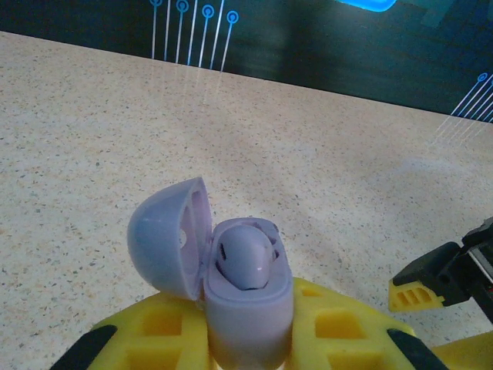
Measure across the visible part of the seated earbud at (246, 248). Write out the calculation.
True size ≈ 1.4 cm
Edge pixels: (246, 225), (246, 289)
Size in the image = 289 - 225 = 64 px
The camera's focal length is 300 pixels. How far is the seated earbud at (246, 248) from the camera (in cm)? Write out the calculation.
Depth = focal length × true size / size in the image = 300 × 1.4 / 64 = 6.6 cm
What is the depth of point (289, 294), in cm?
6.2
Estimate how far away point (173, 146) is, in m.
0.344
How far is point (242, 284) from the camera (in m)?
0.062
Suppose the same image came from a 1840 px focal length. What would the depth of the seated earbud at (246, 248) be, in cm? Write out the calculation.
Depth = focal length × true size / size in the image = 1840 × 1.4 / 64 = 40.2 cm
